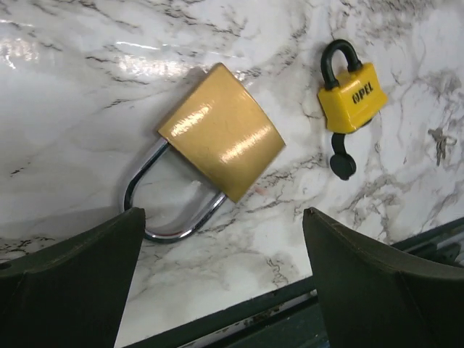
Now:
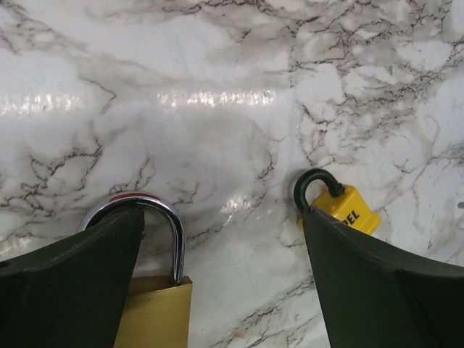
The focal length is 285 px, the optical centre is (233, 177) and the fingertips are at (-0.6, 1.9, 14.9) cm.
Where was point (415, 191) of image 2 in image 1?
[402, 105]
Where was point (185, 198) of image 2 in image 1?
[234, 29]
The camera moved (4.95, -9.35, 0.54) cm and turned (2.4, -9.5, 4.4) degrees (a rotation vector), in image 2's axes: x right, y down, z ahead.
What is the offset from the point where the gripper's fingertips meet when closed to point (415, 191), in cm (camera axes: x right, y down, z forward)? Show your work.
Match in image 1: (402, 105)
Lens distortion: small
Corrected for the turn = (402, 105) rotated by (-2.4, 9.5, -4.4) degrees = (464, 94)
Parallax in y = 94 - 191 = -97 px
Pixels from centre = 94 - 177 = -83 px
Depth = (focal length * move down - pixels from centre * move ahead) / parallax = (285 * (-9.35) - (-83) * 0.54) / (-97) = (-2664.75 - (-44.82)) / (-97) = -2619.93 / (-97) = 27.0 cm
Right of the camera: about 17.4 cm
Down from the camera: about 1.4 cm
Offset = (right, down, depth) - fingertips = (17.4, 1.4, 27.0) - (-0.6, 1.9, 14.9) = (18.0, -0.5, 12.1) cm
Between the fingers? no
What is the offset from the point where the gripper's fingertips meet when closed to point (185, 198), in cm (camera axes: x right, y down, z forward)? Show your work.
Match in image 1: (234, 29)
Lens distortion: small
Corrected for the turn = (234, 29) rotated by (-2.4, 9.5, -4.4) degrees = (270, 41)
Parallax in y = 41 - 198 = -157 px
Pixels from centre = 41 - 177 = -136 px
Depth = (focal length * move down - pixels from centre * move ahead) / parallax = (285 * (-9.35) - (-136) * 0.54) / (-157) = (-2664.75 - (-73.44)) / (-157) = -2591.31 / (-157) = 16.5 cm
Right of the camera = (x - centre x) * depth / focal length = (185 - 233) * 16.5 / 285 = -2.8 cm
Down from the camera = (y - centre y) * depth / focal length = (198 - 177) * 16.5 / 285 = 1.2 cm
Offset = (right, down, depth) - fingertips = (-2.8, 1.2, 16.5) - (-0.6, 1.9, 14.9) = (-2.2, -0.7, 1.6) cm
Between the fingers? no
